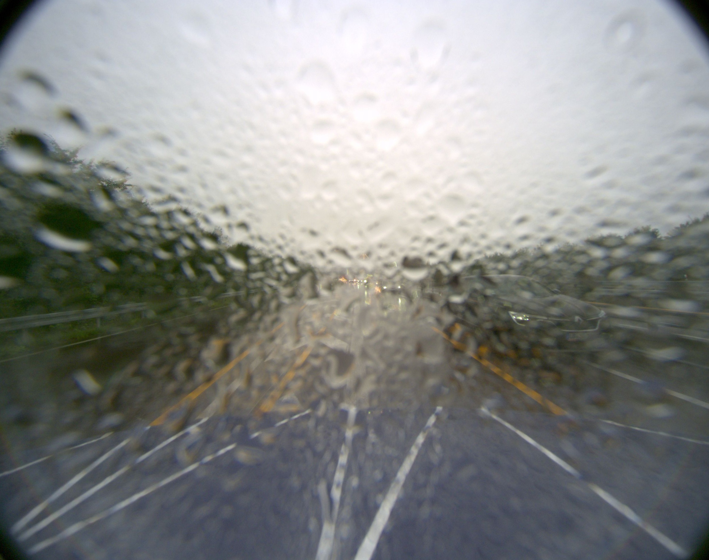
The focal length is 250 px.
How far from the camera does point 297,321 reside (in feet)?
33.1

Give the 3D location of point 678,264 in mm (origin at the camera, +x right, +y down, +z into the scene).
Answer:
(38180, -2222, 29494)

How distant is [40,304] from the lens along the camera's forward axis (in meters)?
9.62

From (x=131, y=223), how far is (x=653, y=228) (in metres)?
56.3

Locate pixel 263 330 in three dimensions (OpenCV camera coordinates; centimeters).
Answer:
(-320, 164, 856)

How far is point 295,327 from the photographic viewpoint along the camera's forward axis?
29.9 feet

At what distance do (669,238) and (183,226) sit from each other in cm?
5263

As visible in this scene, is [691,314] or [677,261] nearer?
[691,314]

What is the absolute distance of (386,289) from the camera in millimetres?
25050

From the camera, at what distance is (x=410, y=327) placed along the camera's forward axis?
822 cm

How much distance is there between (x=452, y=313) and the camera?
697cm

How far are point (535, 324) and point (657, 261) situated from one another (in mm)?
45767

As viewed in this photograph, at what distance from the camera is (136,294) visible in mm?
15027

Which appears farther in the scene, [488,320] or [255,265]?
[255,265]

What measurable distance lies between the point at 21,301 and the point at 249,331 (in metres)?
8.44

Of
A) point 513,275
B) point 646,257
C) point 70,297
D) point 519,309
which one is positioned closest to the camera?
point 519,309

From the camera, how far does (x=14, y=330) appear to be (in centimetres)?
629

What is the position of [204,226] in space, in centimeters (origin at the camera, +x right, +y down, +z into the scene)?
(-1298, -485, 2135)

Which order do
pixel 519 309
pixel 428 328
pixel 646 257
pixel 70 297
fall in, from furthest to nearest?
pixel 646 257
pixel 70 297
pixel 428 328
pixel 519 309

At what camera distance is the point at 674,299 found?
396 inches

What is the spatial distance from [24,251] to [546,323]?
16.6 meters

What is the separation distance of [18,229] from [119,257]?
5211 mm

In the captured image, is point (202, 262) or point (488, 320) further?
point (202, 262)
